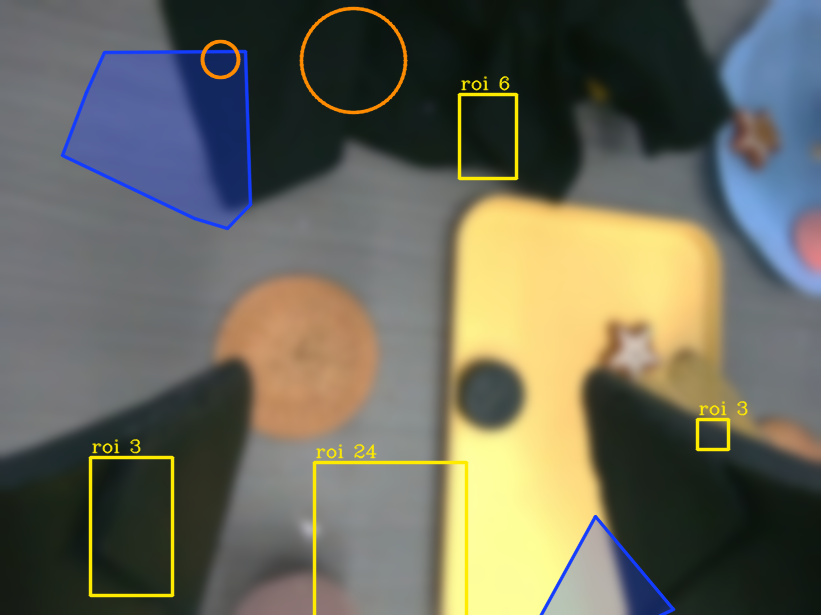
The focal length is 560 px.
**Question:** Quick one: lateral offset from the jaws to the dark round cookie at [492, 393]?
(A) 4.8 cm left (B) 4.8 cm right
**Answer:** B

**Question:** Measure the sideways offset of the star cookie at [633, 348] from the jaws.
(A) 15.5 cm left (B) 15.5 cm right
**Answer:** B

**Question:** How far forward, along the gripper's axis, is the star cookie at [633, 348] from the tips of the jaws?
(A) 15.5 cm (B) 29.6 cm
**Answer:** A

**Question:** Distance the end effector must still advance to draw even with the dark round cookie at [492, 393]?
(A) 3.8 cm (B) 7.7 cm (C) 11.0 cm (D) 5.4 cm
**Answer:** C

